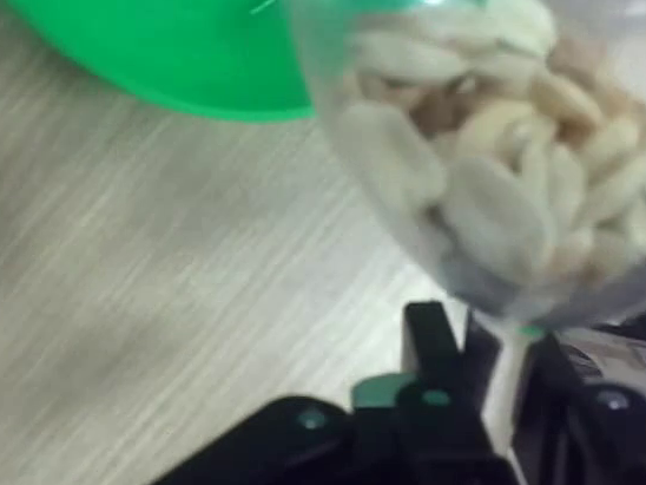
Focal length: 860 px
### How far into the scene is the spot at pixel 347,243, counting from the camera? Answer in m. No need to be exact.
It's about 0.30 m away.

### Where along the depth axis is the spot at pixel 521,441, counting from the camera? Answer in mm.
Around 147 mm.

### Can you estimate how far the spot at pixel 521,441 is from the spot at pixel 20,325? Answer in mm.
Around 168 mm, point to point.

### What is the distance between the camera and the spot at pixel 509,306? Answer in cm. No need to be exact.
It's about 13 cm away.

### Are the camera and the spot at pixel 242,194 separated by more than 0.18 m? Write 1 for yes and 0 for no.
1

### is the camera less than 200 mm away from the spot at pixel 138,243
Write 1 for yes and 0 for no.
0

